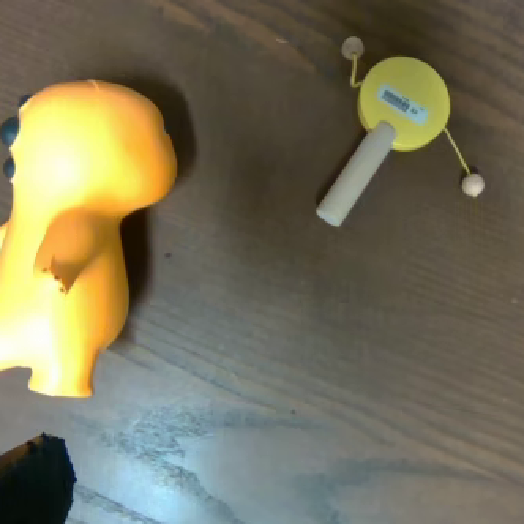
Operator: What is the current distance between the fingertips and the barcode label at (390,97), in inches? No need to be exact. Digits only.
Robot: 9
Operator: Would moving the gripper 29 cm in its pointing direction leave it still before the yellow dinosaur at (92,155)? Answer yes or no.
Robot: No.
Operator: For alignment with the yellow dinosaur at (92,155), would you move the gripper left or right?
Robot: left
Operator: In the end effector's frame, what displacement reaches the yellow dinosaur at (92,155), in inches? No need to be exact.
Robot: left: 3; up: 1; forward: 6
